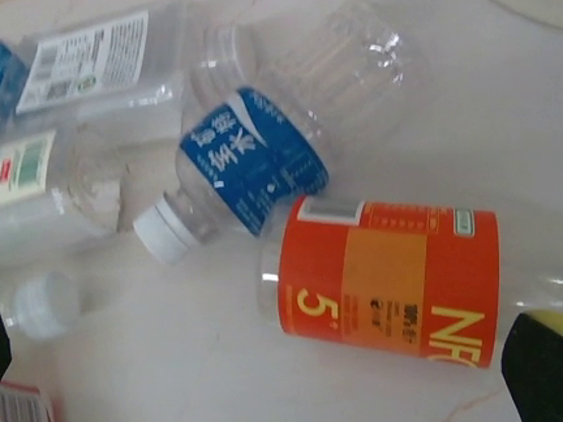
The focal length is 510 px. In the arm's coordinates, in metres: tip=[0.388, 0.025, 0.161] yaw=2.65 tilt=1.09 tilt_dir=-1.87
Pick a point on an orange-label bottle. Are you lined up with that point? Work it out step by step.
Orange-label bottle: pixel (385, 276)
Spot straight below the gripper: (371, 418)
Offset right in the picture ≈ 0.017 m
Offset up in the picture ≈ 0.038 m
Picture right, in the arm's axes = (cos(yaw), sin(yaw)) = (cos(2.65), sin(2.65)) = (-0.882, 0.472)
Picture up, in the arm's axes = (-sin(yaw), cos(yaw)) = (-0.472, -0.882)
Move = offset right × picture right + offset up × picture up = 0.017 × (-0.882, 0.472) + 0.038 × (-0.472, -0.882) = (-0.033, -0.025) m
Target = tip + move = (0.388, 0.025) + (-0.033, -0.025) = (0.355, 0.000) m
Distance to move = √((-0.033)² + (-0.025)²) = 0.041 m
Lined up (within 0.02 m)? 0.041 ≥ 0.02, so no
